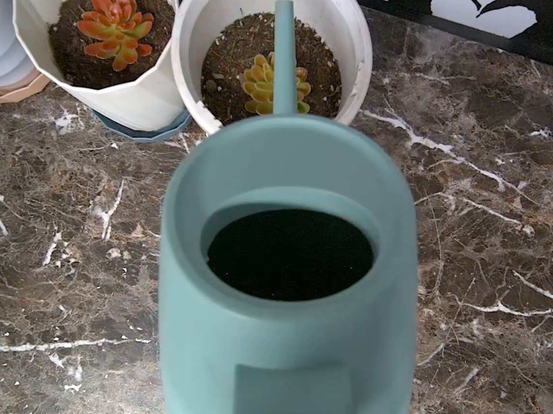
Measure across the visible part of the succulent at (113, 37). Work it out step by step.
Physical span ≈ 5.9 cm
Edge pixels: (101, 58), (135, 1)
Span in the image = sqrt((135 - 101)^2 + (58 - 1)^2) = 66 px
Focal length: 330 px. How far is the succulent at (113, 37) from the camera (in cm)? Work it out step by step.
Depth = focal length * physical span / span in the image = 330 * 5.9 / 66 = 29.5 cm
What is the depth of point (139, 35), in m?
0.32
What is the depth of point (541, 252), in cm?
43.5
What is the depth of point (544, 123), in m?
0.45
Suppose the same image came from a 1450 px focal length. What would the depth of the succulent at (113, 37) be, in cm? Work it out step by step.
Depth = focal length * physical span / span in the image = 1450 * 5.9 / 66 = 129.6 cm
